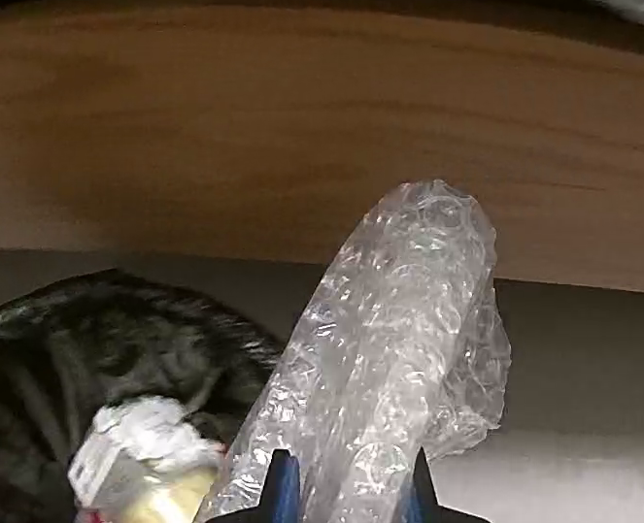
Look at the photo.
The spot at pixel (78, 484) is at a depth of 41 centimetres.
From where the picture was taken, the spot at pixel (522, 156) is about 20 centimetres away.
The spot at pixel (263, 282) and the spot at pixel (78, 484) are 24 centimetres apart.
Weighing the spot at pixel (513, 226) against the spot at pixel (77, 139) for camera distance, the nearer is the spot at pixel (77, 139).
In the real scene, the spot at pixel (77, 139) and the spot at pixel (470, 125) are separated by 14 centimetres, point to point.
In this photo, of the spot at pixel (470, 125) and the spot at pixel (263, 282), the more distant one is the spot at pixel (263, 282).
